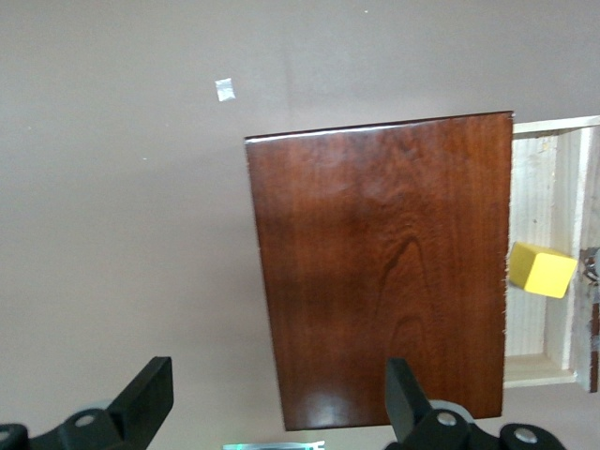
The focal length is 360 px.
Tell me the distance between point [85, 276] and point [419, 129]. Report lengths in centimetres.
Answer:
My estimate is 57.9 centimetres.
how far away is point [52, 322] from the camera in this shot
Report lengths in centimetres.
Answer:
Depth: 63.9 centimetres.
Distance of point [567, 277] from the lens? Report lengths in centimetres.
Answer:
Depth: 41.1 centimetres.
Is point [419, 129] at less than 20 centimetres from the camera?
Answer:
no
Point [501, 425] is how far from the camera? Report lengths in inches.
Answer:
It's about 26.1 inches away.
